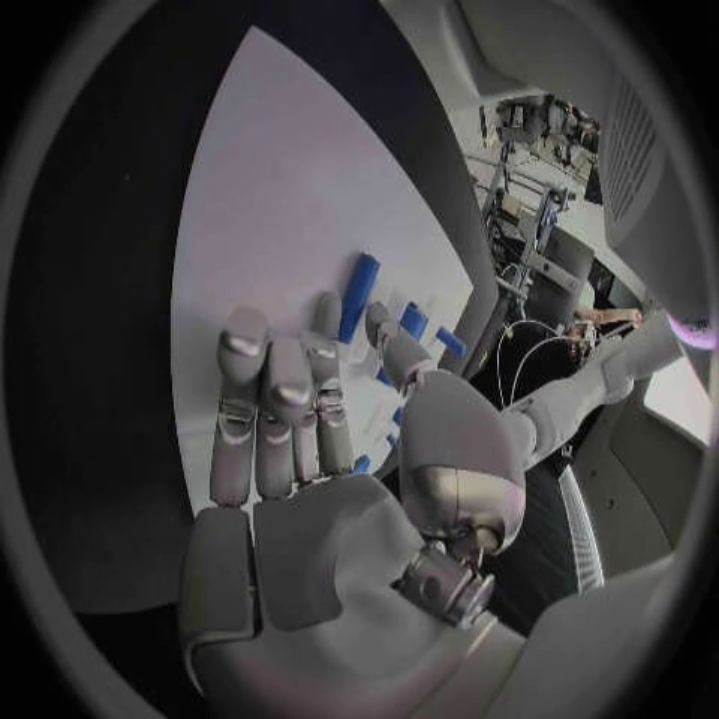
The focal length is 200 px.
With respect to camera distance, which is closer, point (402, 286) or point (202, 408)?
point (202, 408)

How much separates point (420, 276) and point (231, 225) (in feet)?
0.54

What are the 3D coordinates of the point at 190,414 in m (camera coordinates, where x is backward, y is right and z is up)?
(-0.094, -0.097, -0.027)

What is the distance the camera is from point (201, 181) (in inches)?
2.10

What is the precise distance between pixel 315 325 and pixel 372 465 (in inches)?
13.07

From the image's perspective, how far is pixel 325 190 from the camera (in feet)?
0.30

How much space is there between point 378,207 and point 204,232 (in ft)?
0.33

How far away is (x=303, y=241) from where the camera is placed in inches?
3.83

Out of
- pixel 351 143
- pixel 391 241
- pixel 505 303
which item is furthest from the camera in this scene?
pixel 505 303

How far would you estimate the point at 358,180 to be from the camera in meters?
0.10

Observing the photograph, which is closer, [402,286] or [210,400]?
[210,400]

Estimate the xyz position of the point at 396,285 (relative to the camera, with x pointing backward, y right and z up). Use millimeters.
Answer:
(-165, 36, 50)

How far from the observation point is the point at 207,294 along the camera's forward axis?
0.251ft

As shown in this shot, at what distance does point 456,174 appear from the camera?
15.0 cm

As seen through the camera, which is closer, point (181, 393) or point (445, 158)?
point (181, 393)

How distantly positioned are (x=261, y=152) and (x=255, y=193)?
0.050ft

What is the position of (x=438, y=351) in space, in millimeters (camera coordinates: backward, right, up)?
(-321, 141, 9)

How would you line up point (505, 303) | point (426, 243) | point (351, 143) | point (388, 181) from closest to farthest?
point (351, 143) < point (388, 181) < point (426, 243) < point (505, 303)

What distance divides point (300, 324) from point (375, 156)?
0.10 meters

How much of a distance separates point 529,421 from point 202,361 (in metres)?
0.47

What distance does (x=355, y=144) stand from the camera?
0.283 ft

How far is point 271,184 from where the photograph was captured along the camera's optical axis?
73mm

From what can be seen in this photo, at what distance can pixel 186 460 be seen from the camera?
0.335 ft
